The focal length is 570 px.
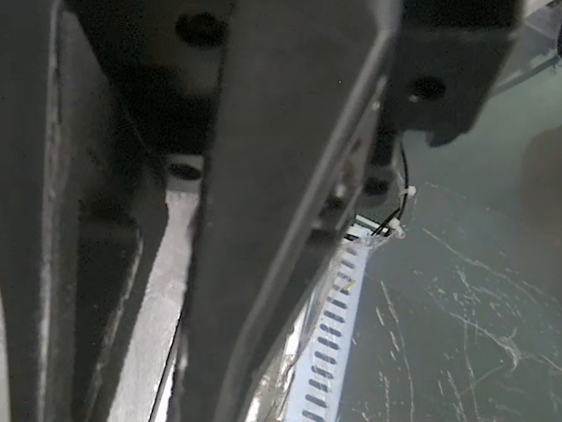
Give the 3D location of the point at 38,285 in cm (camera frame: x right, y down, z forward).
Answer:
(-3.7, 1.0, 8.1)

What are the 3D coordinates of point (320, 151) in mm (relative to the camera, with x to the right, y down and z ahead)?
(4, -7, 78)

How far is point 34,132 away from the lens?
0.269ft

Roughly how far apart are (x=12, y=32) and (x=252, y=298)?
0.173 feet

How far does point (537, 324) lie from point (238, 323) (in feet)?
1.662

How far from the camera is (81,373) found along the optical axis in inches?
4.03

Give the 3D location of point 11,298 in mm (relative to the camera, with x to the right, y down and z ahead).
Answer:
(-42, 12, 81)

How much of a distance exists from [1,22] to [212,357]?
58mm

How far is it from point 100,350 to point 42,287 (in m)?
0.030

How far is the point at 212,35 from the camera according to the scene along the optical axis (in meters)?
0.096

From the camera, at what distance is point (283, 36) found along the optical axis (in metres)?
0.081

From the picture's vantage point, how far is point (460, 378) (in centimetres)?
47.7

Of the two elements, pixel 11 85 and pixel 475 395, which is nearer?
pixel 11 85

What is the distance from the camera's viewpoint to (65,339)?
0.086 metres

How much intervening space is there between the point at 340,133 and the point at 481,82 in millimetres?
51

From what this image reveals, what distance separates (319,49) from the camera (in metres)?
0.080

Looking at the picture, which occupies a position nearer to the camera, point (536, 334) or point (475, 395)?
point (475, 395)

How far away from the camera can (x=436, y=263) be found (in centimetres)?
50.9

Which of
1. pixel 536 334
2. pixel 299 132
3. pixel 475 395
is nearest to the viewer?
pixel 299 132

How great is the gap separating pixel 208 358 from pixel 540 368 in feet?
1.636

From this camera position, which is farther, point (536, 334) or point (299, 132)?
point (536, 334)

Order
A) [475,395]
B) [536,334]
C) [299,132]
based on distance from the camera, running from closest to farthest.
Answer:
[299,132] → [475,395] → [536,334]

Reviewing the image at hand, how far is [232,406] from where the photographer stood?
0.089 m
